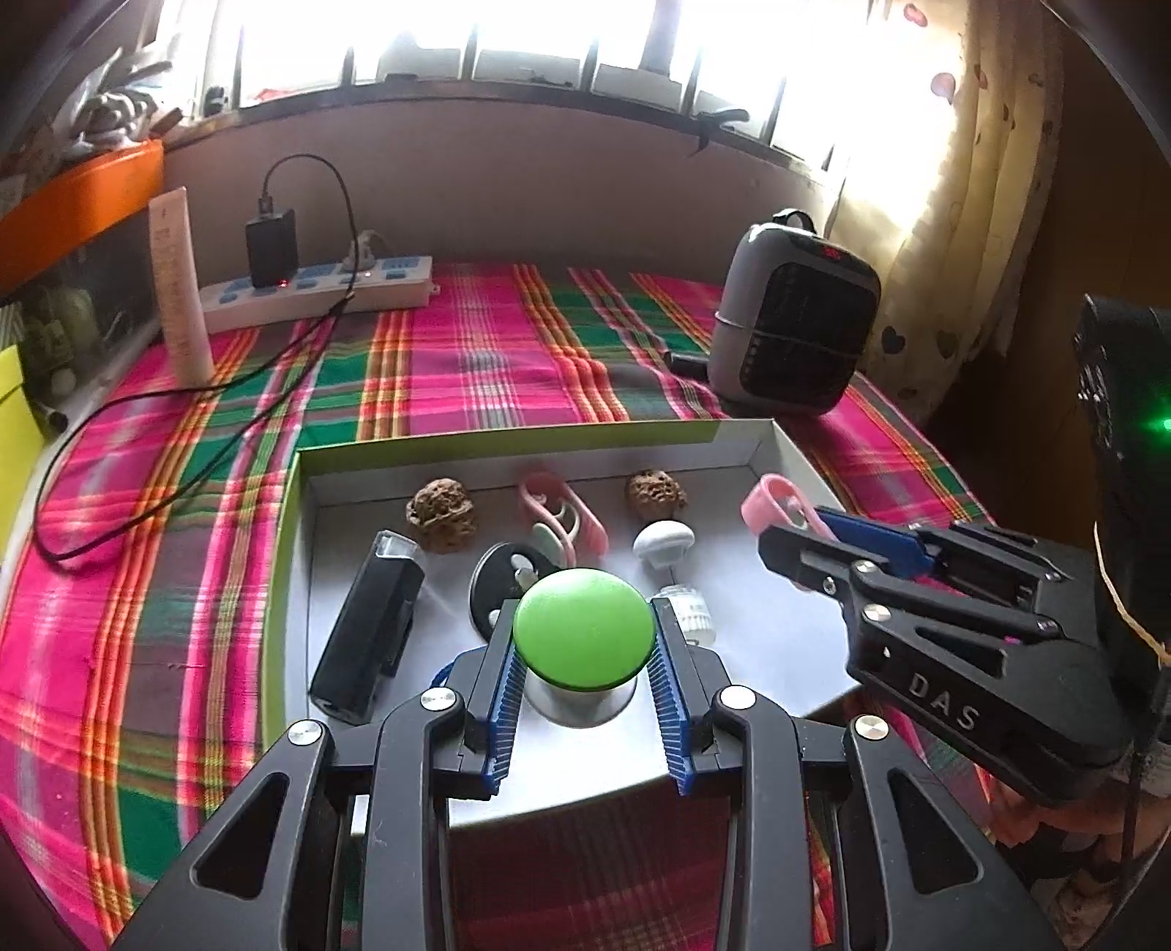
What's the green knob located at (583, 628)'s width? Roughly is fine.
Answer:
3 cm
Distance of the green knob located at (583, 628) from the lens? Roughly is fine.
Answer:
10 cm
